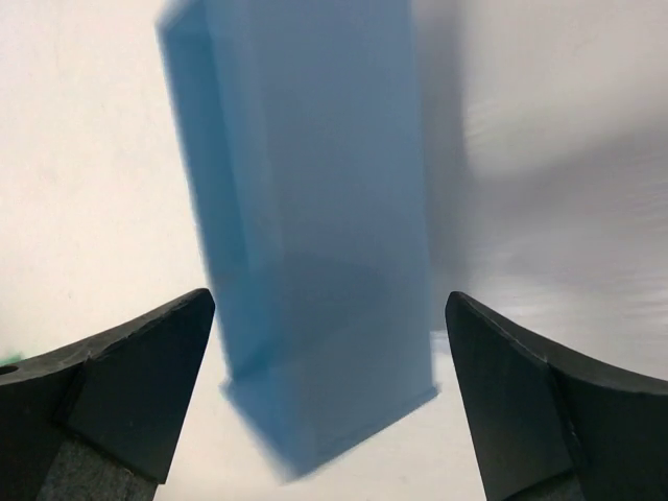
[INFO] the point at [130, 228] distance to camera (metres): 0.31
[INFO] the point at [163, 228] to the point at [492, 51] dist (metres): 0.24
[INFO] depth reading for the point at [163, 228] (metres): 0.29
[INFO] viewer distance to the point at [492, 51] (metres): 0.16
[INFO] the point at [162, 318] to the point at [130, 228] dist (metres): 0.23
